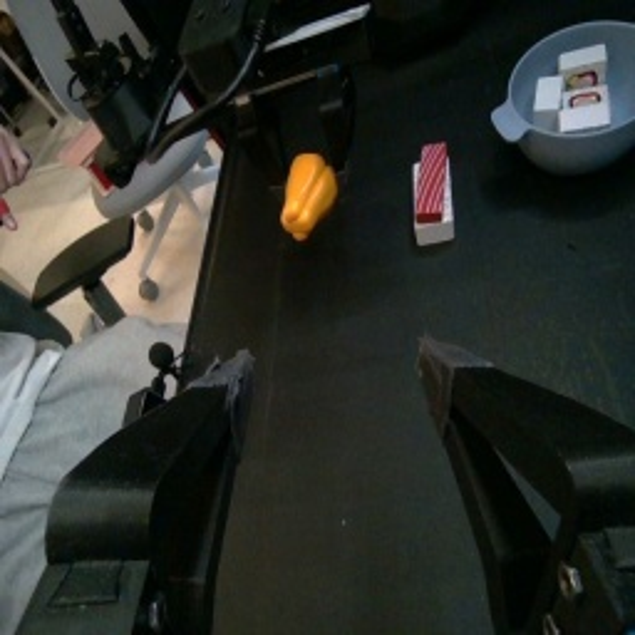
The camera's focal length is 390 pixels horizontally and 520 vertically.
To grasp the red-and-white block at (430,177), the gripper must open about 32 mm.
